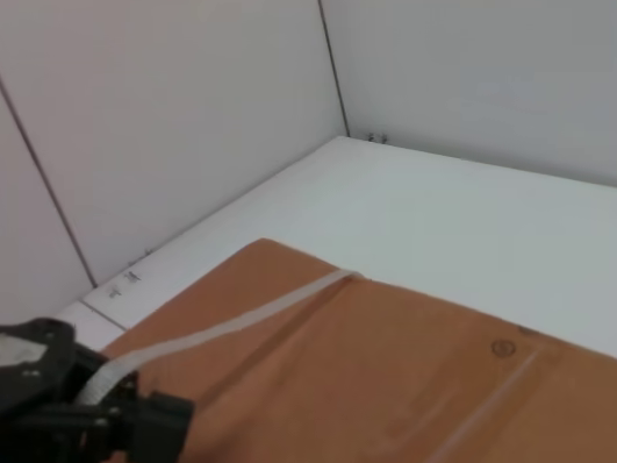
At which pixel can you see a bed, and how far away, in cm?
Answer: Can't see any bed
